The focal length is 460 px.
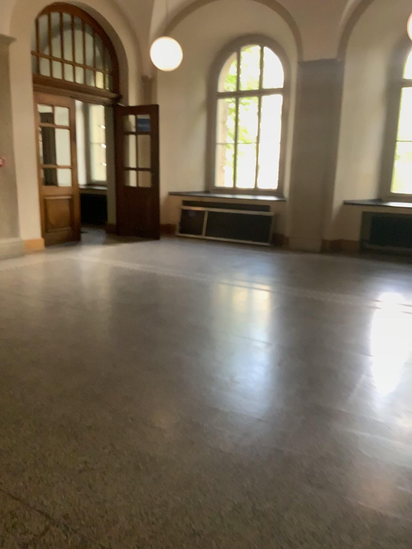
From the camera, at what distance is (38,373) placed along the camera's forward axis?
3.29m

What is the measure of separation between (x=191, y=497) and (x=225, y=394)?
99cm

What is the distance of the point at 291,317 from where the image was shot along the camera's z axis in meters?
4.62

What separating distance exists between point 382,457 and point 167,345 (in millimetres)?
1902

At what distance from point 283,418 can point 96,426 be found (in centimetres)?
109

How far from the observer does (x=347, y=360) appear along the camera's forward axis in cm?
361

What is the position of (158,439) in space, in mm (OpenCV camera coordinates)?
(-253, 936, 2520)

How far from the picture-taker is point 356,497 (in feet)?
6.93

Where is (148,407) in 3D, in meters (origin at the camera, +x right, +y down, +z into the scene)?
(-0.35, 0.86, 2.85)

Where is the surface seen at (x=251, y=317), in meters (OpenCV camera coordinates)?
(0.45, 0.48, 4.56)

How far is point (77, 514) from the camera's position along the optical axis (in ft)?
6.46

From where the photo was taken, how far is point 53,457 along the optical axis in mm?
2346

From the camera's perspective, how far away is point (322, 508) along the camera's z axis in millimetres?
2041

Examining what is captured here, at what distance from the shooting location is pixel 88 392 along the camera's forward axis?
301 cm

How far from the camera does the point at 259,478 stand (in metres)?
2.23

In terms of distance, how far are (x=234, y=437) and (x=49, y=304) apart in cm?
289

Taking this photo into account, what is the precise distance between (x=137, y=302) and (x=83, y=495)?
2863 millimetres
